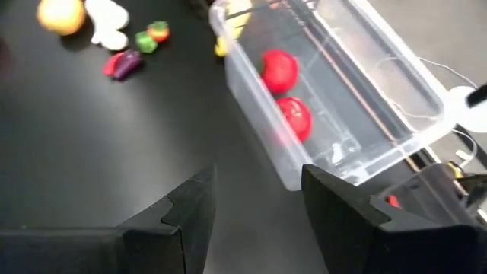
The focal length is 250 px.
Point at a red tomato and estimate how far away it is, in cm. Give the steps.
Location: (297, 113)
Edge pixels: (288, 97), (309, 135)
Span in pixels = sqrt((309 - 288)^2 + (135 - 97)^2) = 43 px
Physical span: about 6.0 cm
Distance = focal length * physical span / span in pixels = 250 * 6.0 / 43 = 34.9 cm
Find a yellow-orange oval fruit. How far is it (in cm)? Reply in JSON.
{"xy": [62, 14], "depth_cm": 39.7}
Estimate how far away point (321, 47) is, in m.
0.455
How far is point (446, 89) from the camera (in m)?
1.482
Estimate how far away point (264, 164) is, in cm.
37.6
